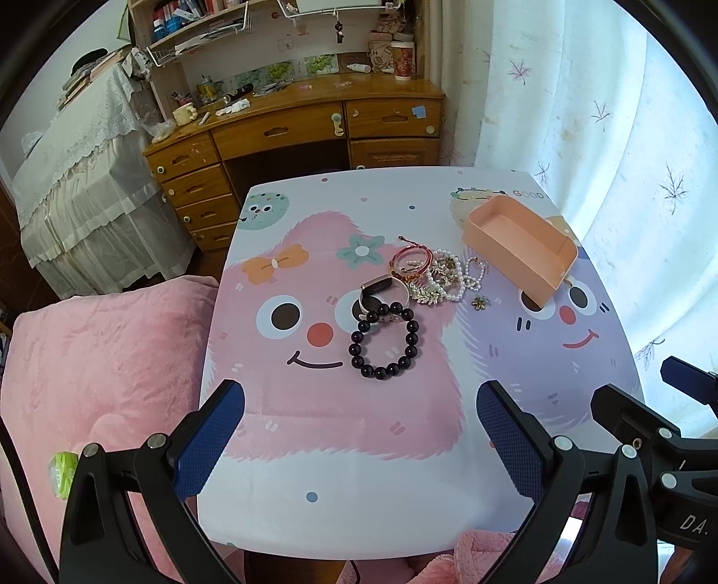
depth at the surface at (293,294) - 0.389 metres
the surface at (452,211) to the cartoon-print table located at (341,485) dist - 0.459 metres
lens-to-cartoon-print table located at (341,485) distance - 0.254 metres
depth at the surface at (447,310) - 0.356 metres
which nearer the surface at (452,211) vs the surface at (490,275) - the surface at (490,275)
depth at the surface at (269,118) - 0.758 metres
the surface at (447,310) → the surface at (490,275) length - 0.098 metres
